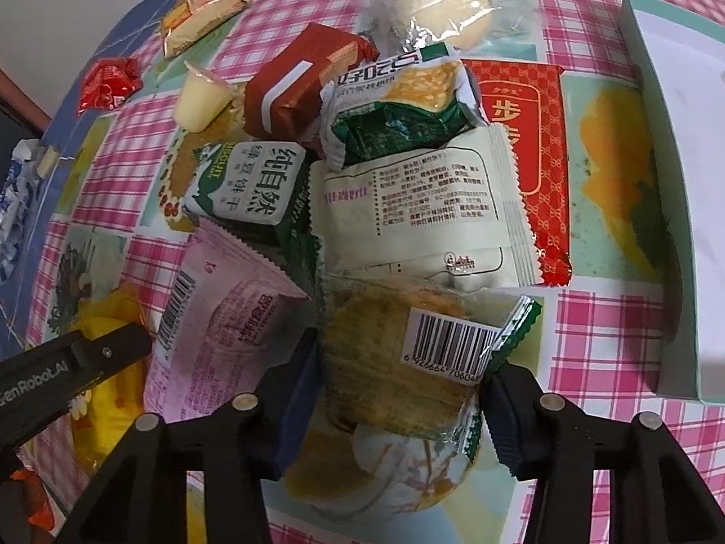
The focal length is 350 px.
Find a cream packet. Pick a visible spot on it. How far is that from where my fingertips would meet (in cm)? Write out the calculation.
Where the fingertips would meet: pixel (396, 339), depth: about 12.9 cm
Cream packet: pixel (443, 215), depth: about 11.8 cm
Forward = object depth - fingertip depth = 11.8 - 12.9 = -1.1 cm
Right of the fingertips: about 1.6 cm
Down from the fingertips: about -4.6 cm
Total distance = sqrt(forward^2 + right^2 + down^2) = sqrt((-1.1)^2 + 1.6^2 + (-4.6)^2) = 5.0 cm
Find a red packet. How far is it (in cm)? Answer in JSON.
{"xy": [521, 93], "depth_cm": 14.6}
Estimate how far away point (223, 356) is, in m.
0.12
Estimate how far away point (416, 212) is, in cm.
12.2
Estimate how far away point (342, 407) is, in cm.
10.4
